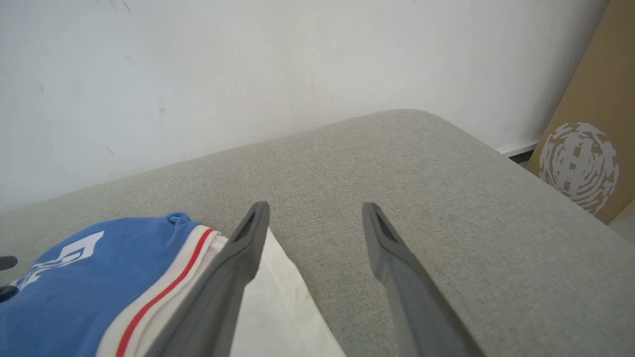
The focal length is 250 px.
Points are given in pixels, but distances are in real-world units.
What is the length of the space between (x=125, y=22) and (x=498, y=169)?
0.52m

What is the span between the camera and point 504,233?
0.20 meters

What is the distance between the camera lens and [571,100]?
546 millimetres

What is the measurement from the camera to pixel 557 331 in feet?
0.46

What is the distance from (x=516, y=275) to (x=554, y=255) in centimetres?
4.1

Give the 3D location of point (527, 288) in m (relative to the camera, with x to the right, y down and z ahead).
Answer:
(0.148, 0.077, 0.163)

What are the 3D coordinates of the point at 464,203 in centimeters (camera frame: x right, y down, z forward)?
(14.2, 2.4, 22.9)

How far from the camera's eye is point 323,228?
0.720ft

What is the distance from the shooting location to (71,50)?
0.34m

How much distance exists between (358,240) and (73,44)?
1.548 ft

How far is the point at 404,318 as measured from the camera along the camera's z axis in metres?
0.07

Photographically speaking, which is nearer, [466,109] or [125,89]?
[125,89]

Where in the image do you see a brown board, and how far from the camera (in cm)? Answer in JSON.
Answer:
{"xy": [580, 163], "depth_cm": 55.1}

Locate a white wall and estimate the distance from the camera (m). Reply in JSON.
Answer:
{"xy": [248, 59], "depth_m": 0.402}

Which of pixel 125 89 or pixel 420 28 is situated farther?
pixel 420 28

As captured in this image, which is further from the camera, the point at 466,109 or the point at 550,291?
the point at 466,109

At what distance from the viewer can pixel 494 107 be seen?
592 millimetres

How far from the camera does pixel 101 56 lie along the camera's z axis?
352mm

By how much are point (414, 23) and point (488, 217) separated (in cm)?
37.6
